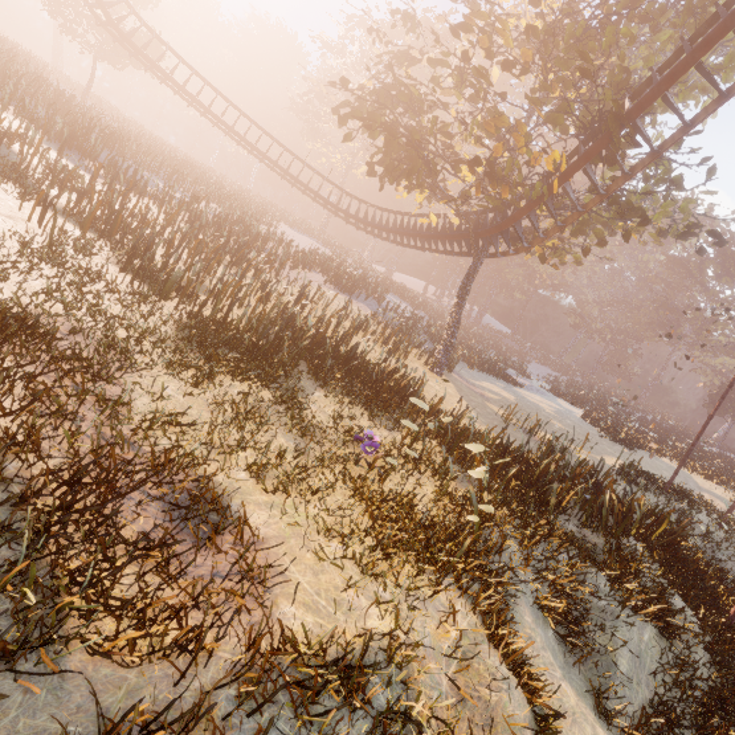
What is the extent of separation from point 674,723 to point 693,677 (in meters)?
1.67

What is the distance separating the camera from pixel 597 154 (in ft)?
46.7

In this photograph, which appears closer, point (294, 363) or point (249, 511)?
point (249, 511)

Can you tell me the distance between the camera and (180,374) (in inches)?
303

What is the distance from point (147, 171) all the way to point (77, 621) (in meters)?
26.8

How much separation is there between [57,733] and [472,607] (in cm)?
463

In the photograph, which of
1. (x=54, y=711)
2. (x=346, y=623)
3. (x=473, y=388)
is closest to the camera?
(x=54, y=711)

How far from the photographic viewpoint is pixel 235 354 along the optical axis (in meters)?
10.0

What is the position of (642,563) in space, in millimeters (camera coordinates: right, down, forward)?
(6222, 4441, 9537)

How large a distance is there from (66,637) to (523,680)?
492cm

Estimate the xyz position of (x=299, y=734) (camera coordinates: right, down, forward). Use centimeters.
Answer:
(-55, 301, 343)

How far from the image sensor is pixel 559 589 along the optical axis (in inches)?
287

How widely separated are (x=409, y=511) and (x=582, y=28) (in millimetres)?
15420

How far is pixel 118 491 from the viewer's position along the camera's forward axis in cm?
478

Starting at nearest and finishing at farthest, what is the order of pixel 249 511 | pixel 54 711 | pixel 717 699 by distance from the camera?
pixel 54 711
pixel 249 511
pixel 717 699

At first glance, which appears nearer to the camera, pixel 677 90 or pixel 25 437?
pixel 25 437

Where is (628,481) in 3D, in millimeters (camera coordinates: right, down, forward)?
(8532, 3743, 13839)

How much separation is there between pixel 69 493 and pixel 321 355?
8932 millimetres

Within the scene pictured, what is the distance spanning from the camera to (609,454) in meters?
21.9

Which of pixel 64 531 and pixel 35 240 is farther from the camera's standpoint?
pixel 35 240

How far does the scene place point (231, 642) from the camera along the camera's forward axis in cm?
396

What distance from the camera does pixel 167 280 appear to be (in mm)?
10236

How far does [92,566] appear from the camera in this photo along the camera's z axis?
3542mm
